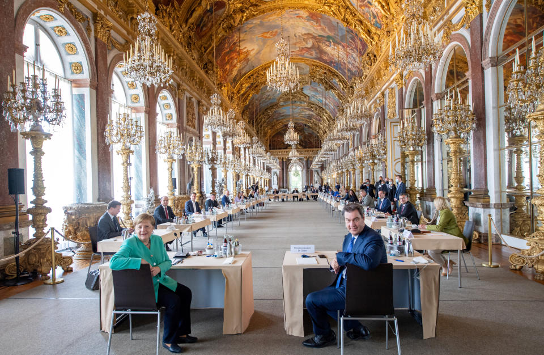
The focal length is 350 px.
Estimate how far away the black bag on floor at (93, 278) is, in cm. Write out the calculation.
Endpoints: (92, 269), (92, 290)
Real size ≈ 31.9 cm
Size in the image = 290 - 269 = 21 px
Distance from the camera = focal length × real size / size in the image = 350 × 31.9 / 21 = 531.7 cm
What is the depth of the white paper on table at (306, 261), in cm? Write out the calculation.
Endpoints: (296, 260), (316, 260)
Real size ≈ 22.4 cm
Size in the image = 316 - 296 = 20 px
Distance from the camera = focal length × real size / size in the image = 350 × 22.4 / 20 = 392.0 cm
